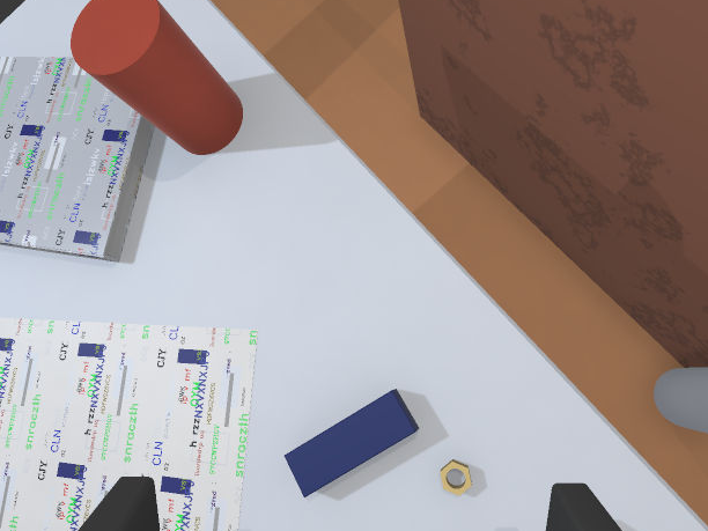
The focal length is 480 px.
Q1. Estimate the distance between the camera and the book at x=57, y=157. Give it in mm.
A1. 302mm.

Q2. I want to know how far the book at x=57, y=157 is from the point at x=565, y=447. Give it in mm.
A2. 333mm.

Q3. How far into the scene is the point at x=383, y=128, counting from the camera, in mm?
A3. 949mm.

Q4. Compared to the cylinder at x=156, y=69, how much farther from the lens is the point at x=126, y=149, in mm?
A4. 69mm.

Q5. From where this photo was taken, how far away is the nut at x=450, y=486, in mm?
A5. 217mm.

Q6. Which lies at the greater depth: the point at x=565, y=447 or the point at x=39, y=65?
A6. The point at x=39, y=65.

